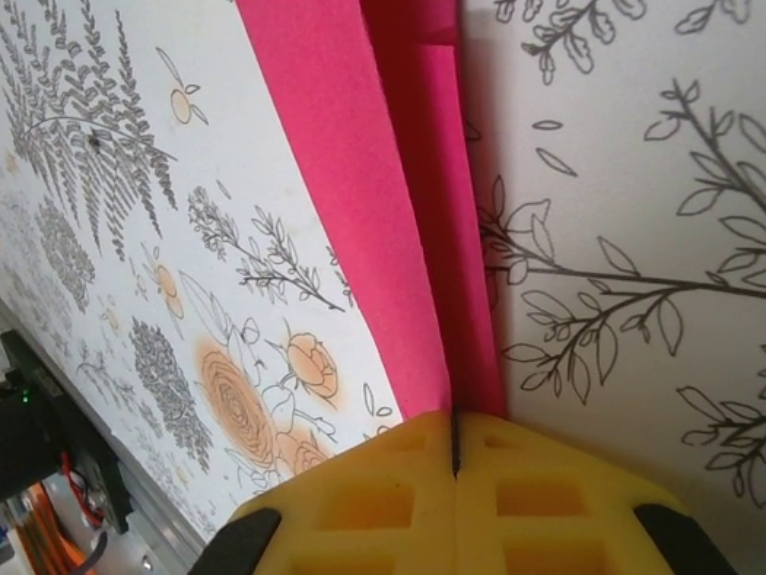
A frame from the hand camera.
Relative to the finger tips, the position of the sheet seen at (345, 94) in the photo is higher.
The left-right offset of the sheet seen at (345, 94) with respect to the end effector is 16 mm left.
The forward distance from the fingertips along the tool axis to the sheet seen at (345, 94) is 14 mm.
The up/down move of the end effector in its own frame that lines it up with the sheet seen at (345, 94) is 54 mm up.
